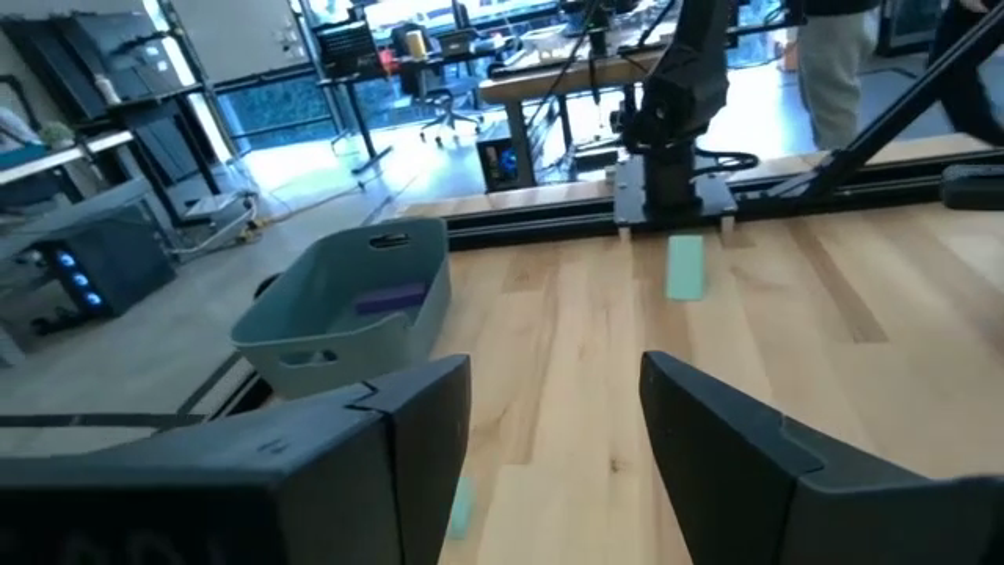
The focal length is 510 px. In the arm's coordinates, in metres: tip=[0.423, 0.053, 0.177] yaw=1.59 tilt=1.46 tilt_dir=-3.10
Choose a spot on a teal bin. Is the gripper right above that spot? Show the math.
Teal bin: pixel (316, 339)
Going straight down, the gripper lands: below the picture
Offset right in the picture ~ -0.164 m
Offset up in the picture ~ 0.209 m
Picture right, in the arm's axes = (cos(yaw), sin(yaw)) = (cos(1.59), sin(1.59)) = (-0.019, 1.000)
Picture up, in the arm's axes = (-sin(yaw), cos(yaw)) = (-1.000, -0.019)
Move = offset right * picture right + offset up * picture up = -0.164 * (-0.019, 1.000) + 0.209 * (-1.000, -0.019) = (-0.206, -0.168) m
New position = tip + move = (0.423, 0.053) + (-0.206, -0.168) = (0.217, -0.115) m
Distance to move = sqrt((-0.206)**2 + (-0.168)**2) = 0.266 m
Lined up (within 0.02 m)? 0.266 >= 0.02, so no
